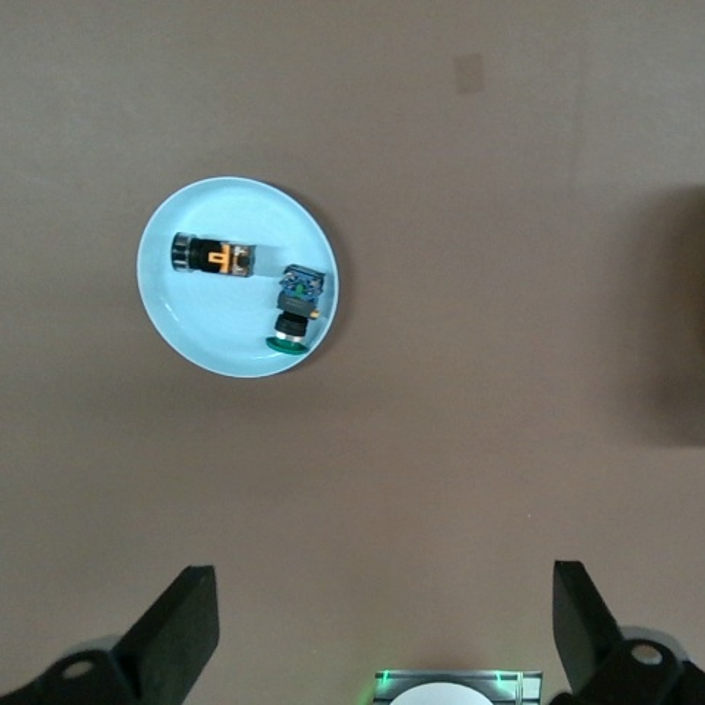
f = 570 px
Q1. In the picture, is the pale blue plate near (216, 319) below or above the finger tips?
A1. Above

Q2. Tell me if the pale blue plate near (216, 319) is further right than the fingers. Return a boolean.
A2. False

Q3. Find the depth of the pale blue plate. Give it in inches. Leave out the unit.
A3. 21.5

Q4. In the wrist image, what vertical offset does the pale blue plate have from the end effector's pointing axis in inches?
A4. 2.6 up

